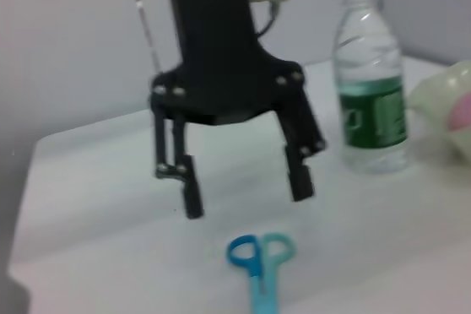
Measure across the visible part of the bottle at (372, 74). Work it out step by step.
Real span ≈ 5.7 cm
Edges: (335, 79), (402, 71)
Span in pixels = √((402 − 335)² + (79 − 71)²) = 67 px
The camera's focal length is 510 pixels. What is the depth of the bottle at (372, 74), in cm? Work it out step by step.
Depth = focal length × real span ÷ span in pixels = 510 × 5.7 ÷ 67 = 43.4 cm
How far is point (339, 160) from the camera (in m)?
0.520
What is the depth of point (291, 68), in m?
0.304
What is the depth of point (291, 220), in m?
0.432
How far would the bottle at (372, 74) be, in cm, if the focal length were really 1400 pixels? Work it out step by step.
Depth = focal length × real span ÷ span in pixels = 1400 × 5.7 ÷ 67 = 119.1 cm
